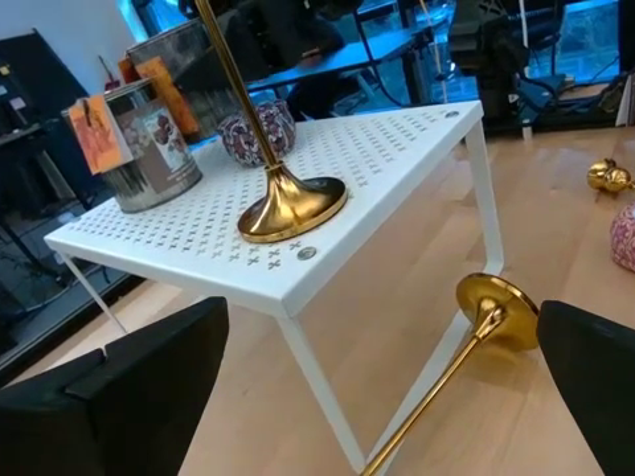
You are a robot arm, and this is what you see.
Prompt: Could you estimate how far the candle stick holder at pixel (303, 202) is from the fingertips of the gripper? Reply in plain English.
Response: My estimate: 137mm.

